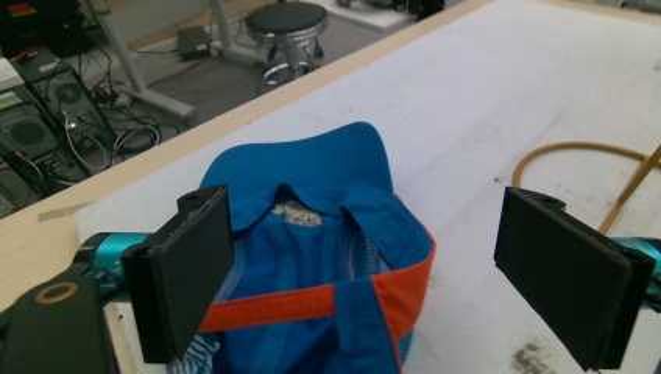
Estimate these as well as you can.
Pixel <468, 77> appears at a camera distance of 1.5 feet.
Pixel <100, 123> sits 4.5 feet from the camera.
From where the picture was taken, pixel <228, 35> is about 6.1 feet away.
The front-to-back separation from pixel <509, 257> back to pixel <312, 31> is 3.7 feet.
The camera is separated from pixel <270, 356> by 0.7 feet.
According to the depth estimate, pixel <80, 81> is 4.2 feet from the camera.
